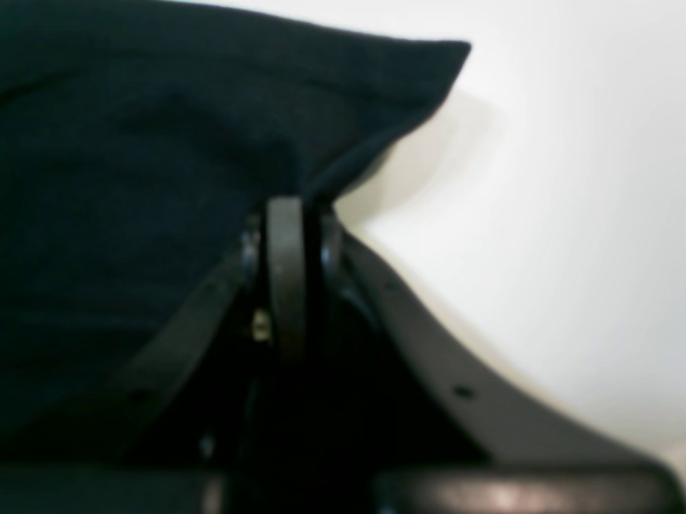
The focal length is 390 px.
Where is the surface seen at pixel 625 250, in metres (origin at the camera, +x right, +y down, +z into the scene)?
(0.088, -0.002, 0.131)

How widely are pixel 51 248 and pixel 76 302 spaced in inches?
0.78

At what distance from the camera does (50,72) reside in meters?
0.118

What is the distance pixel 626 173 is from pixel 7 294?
201 mm

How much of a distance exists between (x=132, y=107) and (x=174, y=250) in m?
0.048

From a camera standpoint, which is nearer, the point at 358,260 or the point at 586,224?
the point at 358,260

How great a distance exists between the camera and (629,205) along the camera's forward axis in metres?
0.131

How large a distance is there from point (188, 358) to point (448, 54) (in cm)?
11.6

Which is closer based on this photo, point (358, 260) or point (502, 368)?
point (358, 260)

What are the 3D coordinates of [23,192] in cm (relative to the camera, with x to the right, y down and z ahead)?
(-10.4, -2.1, 11.8)

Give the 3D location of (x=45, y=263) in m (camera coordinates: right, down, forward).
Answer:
(-0.097, 0.002, 0.118)

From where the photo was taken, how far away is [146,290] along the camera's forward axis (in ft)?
0.389

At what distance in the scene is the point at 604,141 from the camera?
0.426 ft

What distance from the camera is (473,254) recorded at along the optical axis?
0.126 m

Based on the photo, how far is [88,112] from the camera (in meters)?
0.119

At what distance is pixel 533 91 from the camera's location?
128 millimetres

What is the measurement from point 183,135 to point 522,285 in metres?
0.117

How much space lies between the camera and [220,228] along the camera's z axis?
4.70 inches

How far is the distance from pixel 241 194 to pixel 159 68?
1.95 inches

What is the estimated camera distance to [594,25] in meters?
0.131

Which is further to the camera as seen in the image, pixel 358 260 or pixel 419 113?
pixel 419 113
